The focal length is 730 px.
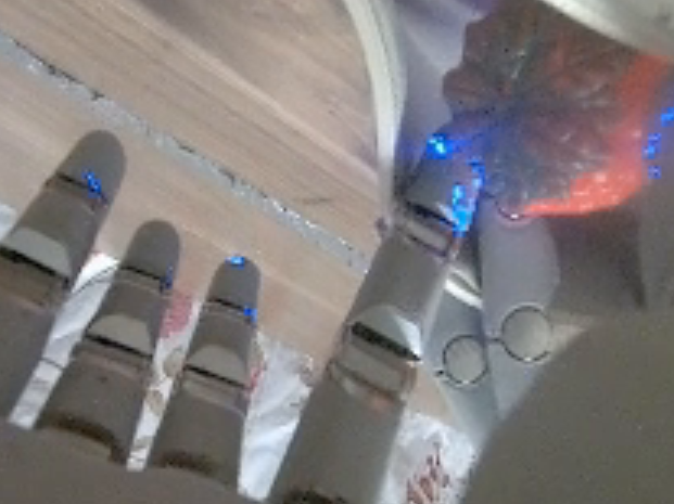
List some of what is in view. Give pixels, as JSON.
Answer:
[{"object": "red ball", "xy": [587, 121]}]

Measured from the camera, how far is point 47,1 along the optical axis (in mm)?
225

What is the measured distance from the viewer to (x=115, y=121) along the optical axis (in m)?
0.30

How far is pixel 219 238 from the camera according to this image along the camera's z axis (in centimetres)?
40.7

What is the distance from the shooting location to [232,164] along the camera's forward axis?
0.30 m

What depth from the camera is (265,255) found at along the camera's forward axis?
1.319 feet

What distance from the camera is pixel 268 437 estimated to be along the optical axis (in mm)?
620

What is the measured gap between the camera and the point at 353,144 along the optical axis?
0.816ft

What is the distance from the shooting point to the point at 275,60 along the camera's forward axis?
0.22 m
